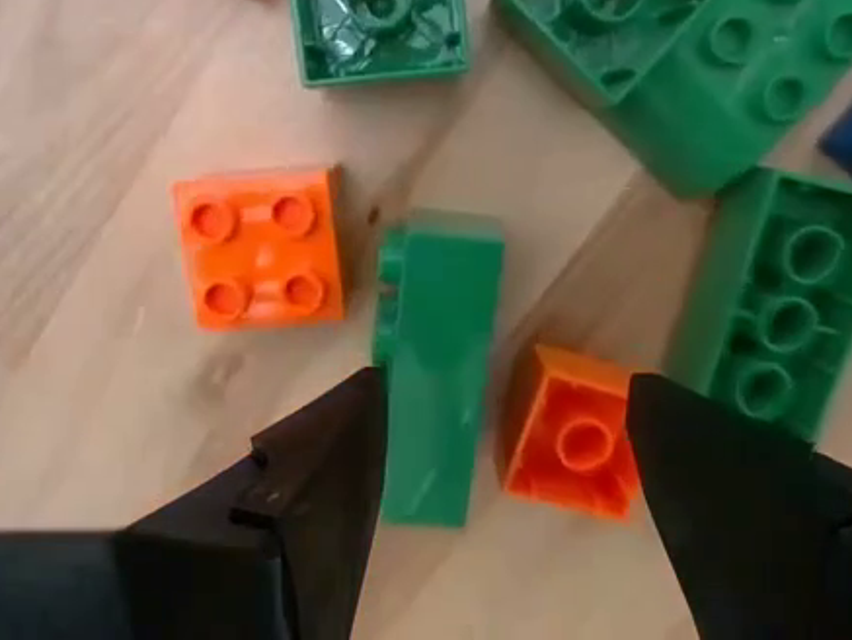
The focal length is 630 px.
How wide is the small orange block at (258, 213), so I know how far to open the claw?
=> Probably around 3.1 centimetres.
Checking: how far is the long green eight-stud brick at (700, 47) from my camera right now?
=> 12.6 centimetres, roughly.
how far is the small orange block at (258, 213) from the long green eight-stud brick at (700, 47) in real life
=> I get 9.5 centimetres.
